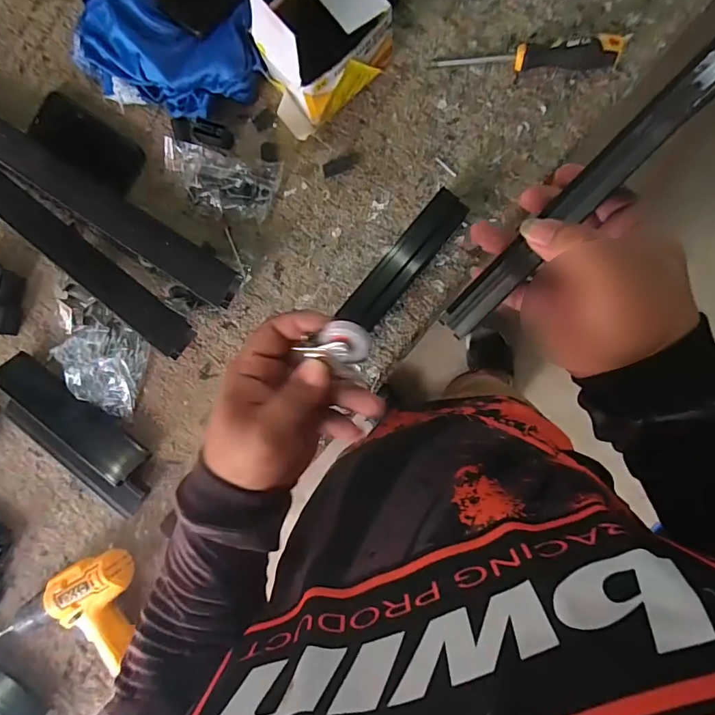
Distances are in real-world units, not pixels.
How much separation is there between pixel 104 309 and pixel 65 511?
0.964 ft

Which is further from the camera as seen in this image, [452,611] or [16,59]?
[16,59]

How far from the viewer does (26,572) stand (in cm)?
59.8

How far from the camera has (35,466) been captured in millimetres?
607

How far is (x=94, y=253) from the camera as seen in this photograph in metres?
0.586

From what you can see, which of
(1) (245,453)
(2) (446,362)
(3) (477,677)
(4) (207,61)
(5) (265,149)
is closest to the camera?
(3) (477,677)

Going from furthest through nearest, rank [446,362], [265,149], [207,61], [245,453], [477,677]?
[446,362]
[265,149]
[207,61]
[245,453]
[477,677]

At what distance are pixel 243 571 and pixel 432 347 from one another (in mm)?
1144

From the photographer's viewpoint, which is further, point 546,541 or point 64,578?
point 64,578

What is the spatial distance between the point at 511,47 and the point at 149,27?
41.7cm

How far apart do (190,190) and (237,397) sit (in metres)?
0.403

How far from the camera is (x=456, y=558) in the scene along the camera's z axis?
0.239 metres

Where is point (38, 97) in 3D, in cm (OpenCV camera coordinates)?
(-43.6, -35.2, 60.0)

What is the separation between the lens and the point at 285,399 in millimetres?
277

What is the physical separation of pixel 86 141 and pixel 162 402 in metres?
0.361

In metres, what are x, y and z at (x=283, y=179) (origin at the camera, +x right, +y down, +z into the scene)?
(-0.096, -0.223, 0.571)

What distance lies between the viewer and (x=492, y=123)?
1.798 feet

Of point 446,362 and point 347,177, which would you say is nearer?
point 347,177

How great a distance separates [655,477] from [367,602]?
210 millimetres

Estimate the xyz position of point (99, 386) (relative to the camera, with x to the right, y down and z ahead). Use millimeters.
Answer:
(-350, 40, 580)

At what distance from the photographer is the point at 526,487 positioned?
0.288 m

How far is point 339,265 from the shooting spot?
0.567 metres

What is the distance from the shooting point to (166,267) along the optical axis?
0.542m
